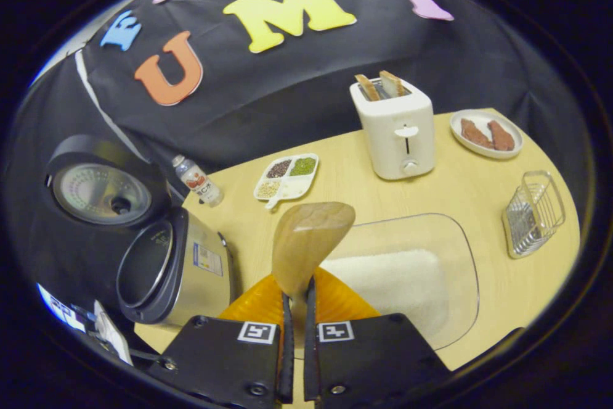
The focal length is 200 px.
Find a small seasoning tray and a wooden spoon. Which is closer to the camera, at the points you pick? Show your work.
Small seasoning tray: at (285, 181), depth ≈ 49.2 cm
Wooden spoon: at (315, 223), depth ≈ 8.2 cm
Depths: 8.2 < 49.2
Answer: wooden spoon
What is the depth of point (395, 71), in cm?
47.1
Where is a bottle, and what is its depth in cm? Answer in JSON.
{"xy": [190, 172], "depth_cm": 46.0}
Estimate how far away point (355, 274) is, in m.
0.260
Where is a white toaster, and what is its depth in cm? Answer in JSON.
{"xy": [398, 121], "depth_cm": 25.8}
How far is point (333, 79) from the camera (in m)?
0.536
